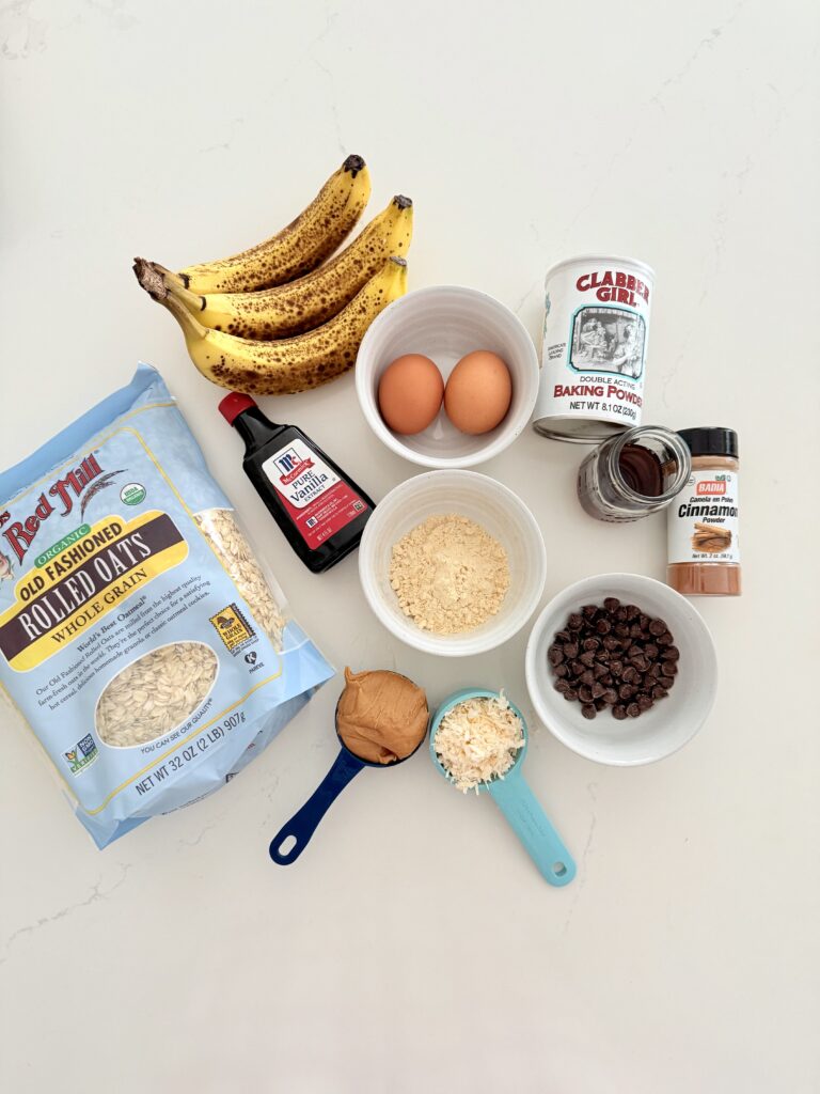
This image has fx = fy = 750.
(1) How far back from the lens is the teal measuring cup at <515, 800>?
(a) 34.3 centimetres (b) 75.8 centimetres (c) 51.0 centimetres (d) 23.1 centimetres
Solution: c
(2) At what distance from the camera does the ripe banana with brown spots at <294, 294> appear?
(a) 16.2 centimetres (b) 49.3 centimetres (c) 28.3 centimetres
Solution: b
(3) How far away does the white ceramic bowl at <486, 514> sit from the point where this was shot?
(a) 34.3 centimetres (b) 50.8 centimetres (c) 23.2 centimetres
Solution: b
